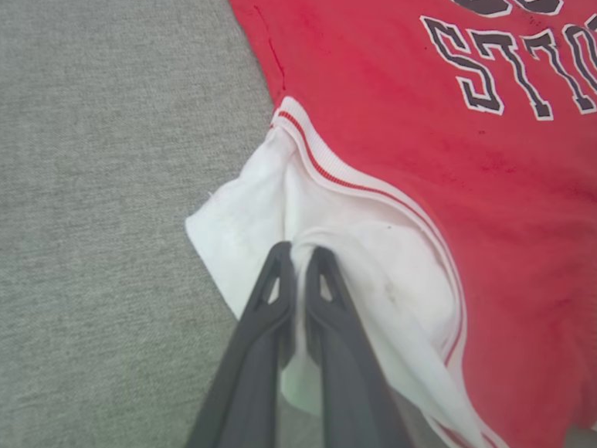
Guess how far pixel (294,140) is from the lens. Reply in plain English.

Measured from the camera, pixel (294,140) is 15.8 centimetres away.

Estimate depth: pixel (463,7). Reply in plain English.

The camera is separated from pixel (463,7) by 22.1 centimetres.

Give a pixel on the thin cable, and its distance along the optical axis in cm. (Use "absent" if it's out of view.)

absent

Range to the garment at (481,153)? Reply in plain English. (Use "absent" if it's out of view.)

The range from the camera to the garment at (481,153) is 17.6 centimetres.

